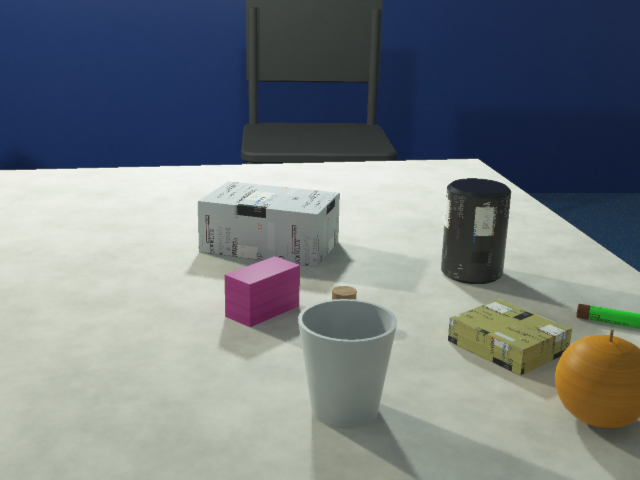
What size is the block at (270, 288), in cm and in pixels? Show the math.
True size ~ 8.5 cm
Edges: (225, 305), (299, 278)
Size in pixels = sqrt((299 - 225)**2 + (305 - 278)**2) = 79 px
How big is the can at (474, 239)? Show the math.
True size ~ 12.5 cm
Edges: (471, 283), (479, 178)
Size in pixels = sqrt((479 - 471)**2 + (283 - 178)**2) = 105 px
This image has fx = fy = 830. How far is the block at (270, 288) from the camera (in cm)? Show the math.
Depth = focal length * true size / size in pixels = 830 * 8.5 / 79 = 89.3 cm
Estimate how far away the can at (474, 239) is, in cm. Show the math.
Depth = focal length * true size / size in pixels = 830 * 12.5 / 105 = 98.8 cm
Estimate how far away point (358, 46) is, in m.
2.61
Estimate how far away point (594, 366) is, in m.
0.66
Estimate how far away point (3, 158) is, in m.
3.44
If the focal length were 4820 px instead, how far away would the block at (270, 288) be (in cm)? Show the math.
Depth = focal length * true size / size in pixels = 4820 * 8.5 / 79 = 518.6 cm
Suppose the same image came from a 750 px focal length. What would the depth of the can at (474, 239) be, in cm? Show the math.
Depth = focal length * true size / size in pixels = 750 * 12.5 / 105 = 89.3 cm
